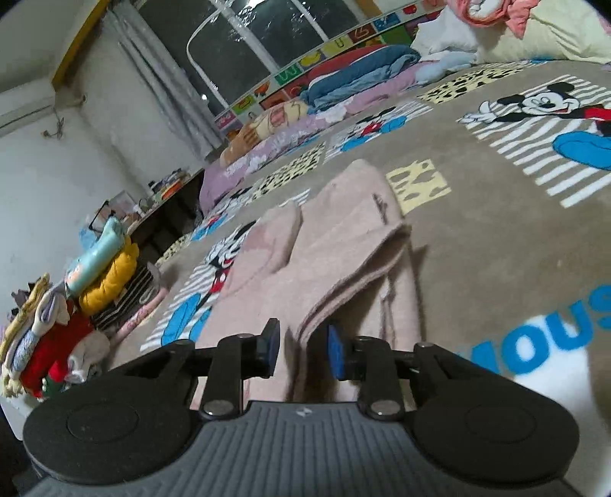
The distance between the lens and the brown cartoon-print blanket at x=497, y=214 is 19.3 cm.
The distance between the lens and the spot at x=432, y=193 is 27.9 cm.
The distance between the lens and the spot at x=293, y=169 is 80.7 cm.
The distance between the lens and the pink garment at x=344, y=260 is 17.2 cm.
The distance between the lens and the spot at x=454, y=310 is 16.0 cm.
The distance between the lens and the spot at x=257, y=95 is 155.1 cm.
